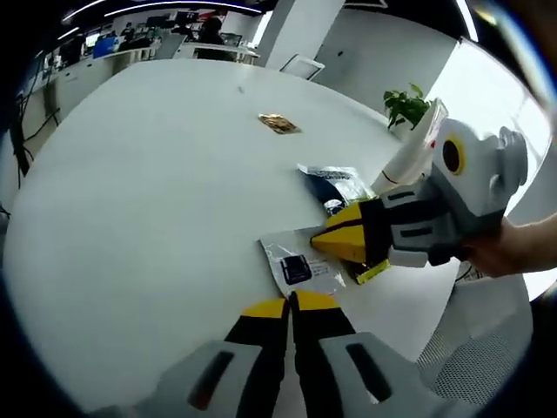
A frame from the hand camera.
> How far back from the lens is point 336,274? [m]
0.152 meters
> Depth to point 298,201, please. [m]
0.194 meters
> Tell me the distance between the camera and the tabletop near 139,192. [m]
0.131 meters
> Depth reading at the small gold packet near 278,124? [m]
0.305 meters
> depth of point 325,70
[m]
2.584 meters
